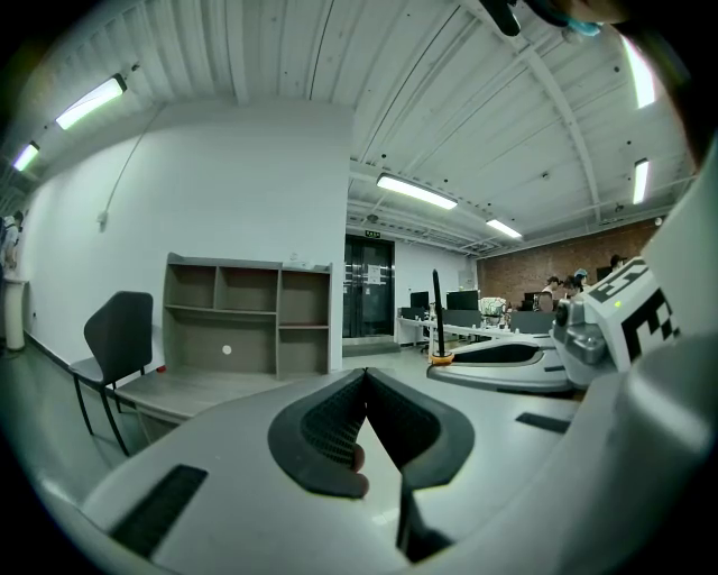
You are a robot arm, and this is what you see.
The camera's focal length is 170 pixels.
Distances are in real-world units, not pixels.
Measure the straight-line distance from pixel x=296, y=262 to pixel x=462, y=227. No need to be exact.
394 cm
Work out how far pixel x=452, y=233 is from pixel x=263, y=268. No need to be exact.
388 cm
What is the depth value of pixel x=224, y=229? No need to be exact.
79 cm
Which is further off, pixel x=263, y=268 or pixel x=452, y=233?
pixel x=452, y=233
